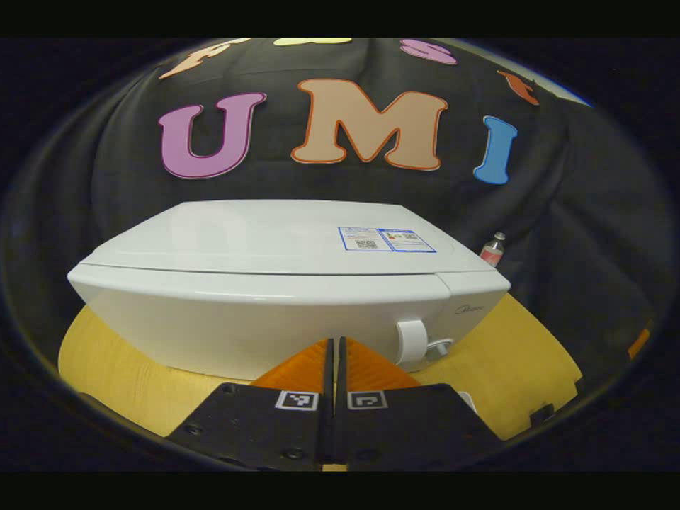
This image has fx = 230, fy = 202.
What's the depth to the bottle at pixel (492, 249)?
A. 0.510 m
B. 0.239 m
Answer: A
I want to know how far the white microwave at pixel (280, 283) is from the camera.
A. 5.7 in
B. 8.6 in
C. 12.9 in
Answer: A
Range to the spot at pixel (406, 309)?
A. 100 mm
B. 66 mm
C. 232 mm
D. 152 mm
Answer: D
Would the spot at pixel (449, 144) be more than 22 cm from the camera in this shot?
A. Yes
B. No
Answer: A
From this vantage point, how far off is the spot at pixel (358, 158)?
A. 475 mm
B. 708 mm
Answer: A
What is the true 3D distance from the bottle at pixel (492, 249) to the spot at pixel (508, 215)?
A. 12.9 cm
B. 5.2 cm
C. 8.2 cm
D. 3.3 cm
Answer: A
